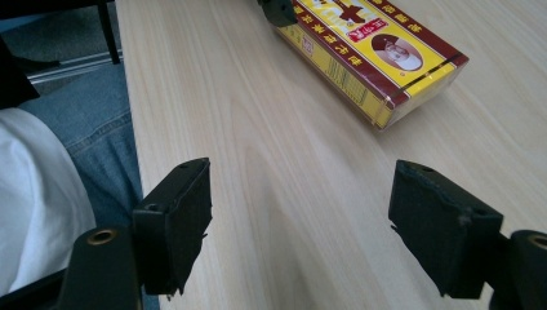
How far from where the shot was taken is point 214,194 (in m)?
0.16

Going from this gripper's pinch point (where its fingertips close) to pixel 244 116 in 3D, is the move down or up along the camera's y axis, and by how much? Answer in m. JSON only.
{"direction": "up", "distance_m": 0.032}

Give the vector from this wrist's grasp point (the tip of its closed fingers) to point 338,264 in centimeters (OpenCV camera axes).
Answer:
(2.5, 5.0, 3.2)

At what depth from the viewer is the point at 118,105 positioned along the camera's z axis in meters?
0.30

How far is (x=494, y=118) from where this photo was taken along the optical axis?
0.606ft

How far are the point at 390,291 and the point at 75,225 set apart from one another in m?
0.23

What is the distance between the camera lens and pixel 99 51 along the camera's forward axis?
42.64 inches

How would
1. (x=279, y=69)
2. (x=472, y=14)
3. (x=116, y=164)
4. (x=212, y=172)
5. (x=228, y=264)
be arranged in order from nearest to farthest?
(x=228, y=264)
(x=212, y=172)
(x=279, y=69)
(x=472, y=14)
(x=116, y=164)

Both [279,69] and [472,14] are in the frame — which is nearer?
[279,69]

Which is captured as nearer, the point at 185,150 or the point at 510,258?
the point at 510,258

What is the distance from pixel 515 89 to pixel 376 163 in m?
0.12

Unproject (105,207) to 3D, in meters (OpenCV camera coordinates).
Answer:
(-0.165, 0.052, 0.274)

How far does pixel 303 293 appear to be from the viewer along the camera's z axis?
13.9 centimetres

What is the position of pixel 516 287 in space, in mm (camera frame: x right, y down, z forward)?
(50, 27, 57)

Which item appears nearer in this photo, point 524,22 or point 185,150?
point 185,150

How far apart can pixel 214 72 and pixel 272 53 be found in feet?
0.15

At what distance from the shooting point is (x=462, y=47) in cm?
21.6

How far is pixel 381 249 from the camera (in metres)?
0.15

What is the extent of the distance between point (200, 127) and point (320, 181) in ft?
0.28

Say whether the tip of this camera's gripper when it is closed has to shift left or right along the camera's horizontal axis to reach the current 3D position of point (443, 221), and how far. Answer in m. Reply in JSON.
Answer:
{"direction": "right", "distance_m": 0.035}

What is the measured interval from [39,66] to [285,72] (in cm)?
123.6

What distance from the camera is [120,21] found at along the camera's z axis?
9.28 inches

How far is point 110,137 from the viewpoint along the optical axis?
289mm

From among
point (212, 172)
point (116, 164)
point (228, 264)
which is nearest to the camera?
point (228, 264)

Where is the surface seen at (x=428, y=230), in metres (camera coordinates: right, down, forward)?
(0.044, 0.021, 0.078)

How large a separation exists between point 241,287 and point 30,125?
278 millimetres

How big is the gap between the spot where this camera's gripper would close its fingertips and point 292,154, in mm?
63
